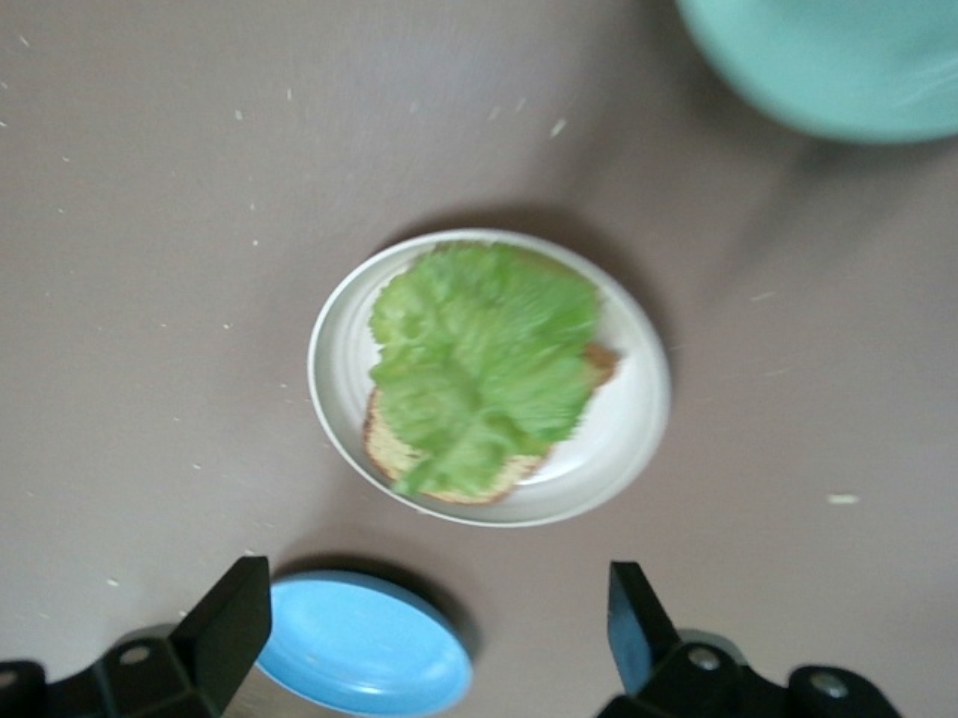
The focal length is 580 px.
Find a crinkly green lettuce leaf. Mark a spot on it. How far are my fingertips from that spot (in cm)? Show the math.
Where the fingertips would meet: at (444, 572), depth: about 16.4 cm
Crinkly green lettuce leaf: at (484, 329), depth: about 29.9 cm
Forward = object depth - fingertip depth = 29.9 - 16.4 = 13.5 cm
Right of the fingertips: about 1.2 cm
Down from the fingertips: about -7.6 cm
Straight-line distance = sqrt(forward^2 + right^2 + down^2) = sqrt(13.5^2 + 1.2^2 + (-7.6)^2) = 15.5 cm
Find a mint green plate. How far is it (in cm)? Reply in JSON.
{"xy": [859, 71], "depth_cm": 22.8}
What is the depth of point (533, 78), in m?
0.257
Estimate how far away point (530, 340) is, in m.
0.300
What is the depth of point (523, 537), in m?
0.420
